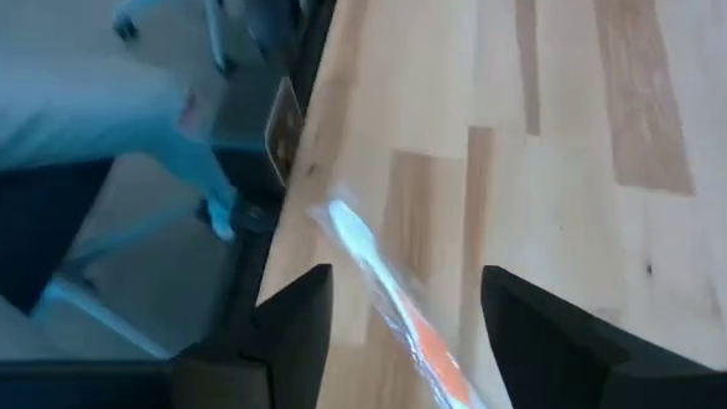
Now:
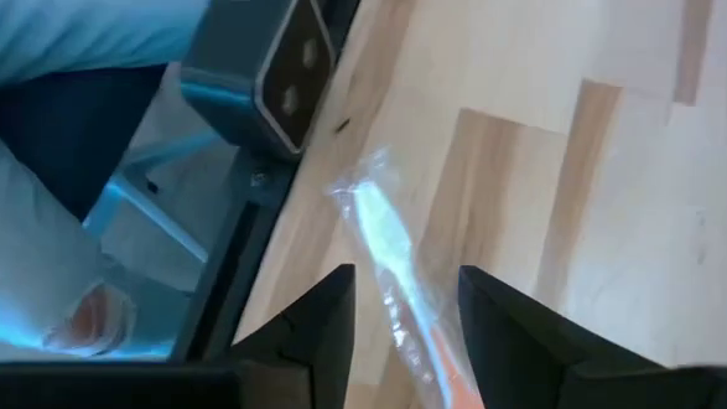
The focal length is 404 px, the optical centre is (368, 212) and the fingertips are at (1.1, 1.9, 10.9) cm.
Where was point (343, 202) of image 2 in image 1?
[322, 215]
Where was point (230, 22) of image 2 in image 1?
[242, 100]
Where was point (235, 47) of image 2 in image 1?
[248, 115]
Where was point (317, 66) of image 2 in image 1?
[294, 127]
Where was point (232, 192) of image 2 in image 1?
[232, 229]
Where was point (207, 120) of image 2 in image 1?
[222, 169]
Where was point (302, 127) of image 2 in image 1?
[286, 171]
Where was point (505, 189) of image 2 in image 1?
[431, 201]
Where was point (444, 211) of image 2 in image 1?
[392, 219]
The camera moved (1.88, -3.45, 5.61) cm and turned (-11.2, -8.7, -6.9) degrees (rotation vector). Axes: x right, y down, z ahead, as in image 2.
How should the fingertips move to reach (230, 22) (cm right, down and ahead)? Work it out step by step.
In image 1: (242, 100)
Lens distortion: small
Without the rotation = (242, 100) rotated by (11.2, 8.7, 6.9) degrees = (319, 3)
Disparity in x = 319 − 230 = 89 px
Pixels from centre = 319 − 368 = -49 px
Depth = (focal length × move right − pixels from centre × move ahead) ÷ disparity = (404 × 1.88 − (-49) × 5.61) ÷ 89 = (759.52 − (-274.89)) ÷ 89 = 1034.41 ÷ 89 = 11.6 cm
Right of the camera = (x − centre x) × depth ÷ focal length = (230 − 368) × 11.6 ÷ 404 = -4.0 cm
Down from the camera = (y − centre y) × depth ÷ focal length = (22 − 212) × 11.6 ÷ 404 = -5.5 cm
From the fingertips = (right, down, depth) − fingertips = (-4.0, -5.5, 11.6) − (1.1, 1.9, 10.9) = (-5.1, -7.4, 0.7) cm
Between the fingers? no
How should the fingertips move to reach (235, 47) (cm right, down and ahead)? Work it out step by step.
In image 1: (248, 115)
Lens distortion: small
Without the rotation = (248, 115) rotated by (11.2, 8.7, 6.9) degrees = (324, 20)
Disparity in x = 324 − 235 = 89 px
Pixels from centre = 324 − 368 = -44 px
Depth = (focal length × move right − pixels from centre × move ahead) ÷ disparity = (404 × 1.88 − (-44) × 5.61) ÷ 89 = (759.52 − (-246.84)) ÷ 89 = 1006.36 ÷ 89 = 11.3 cm
Right of the camera = (x − centre x) × depth ÷ focal length = (235 − 368) × 11.3 ÷ 404 = -3.7 cm
Down from the camera = (y − centre y) × depth ÷ focal length = (47 − 212) × 11.3 ÷ 404 = -4.6 cm
From the fingertips = (right, down, depth) − fingertips = (-3.7, -4.6, 11.3) − (1.1, 1.9, 10.9) = (-4.8, -6.5, 0.4) cm
Between the fingers? no
